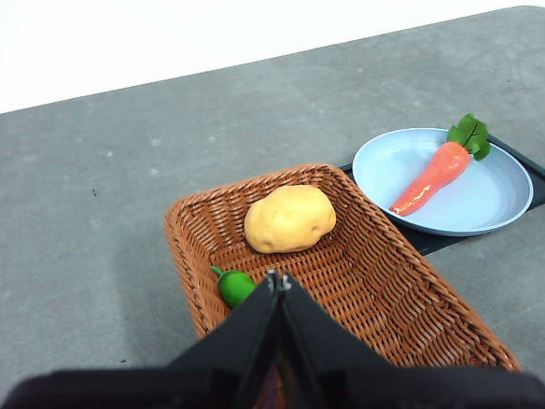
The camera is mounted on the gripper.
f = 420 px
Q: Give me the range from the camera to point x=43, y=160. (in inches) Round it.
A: ~23 in.
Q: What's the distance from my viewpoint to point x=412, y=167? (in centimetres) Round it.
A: ~55 cm.
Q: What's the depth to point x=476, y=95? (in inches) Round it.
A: ~27 in.
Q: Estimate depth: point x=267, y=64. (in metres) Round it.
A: ~0.80 m.
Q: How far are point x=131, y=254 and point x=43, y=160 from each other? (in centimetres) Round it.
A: ~24 cm.
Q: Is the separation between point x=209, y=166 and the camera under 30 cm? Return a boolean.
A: False
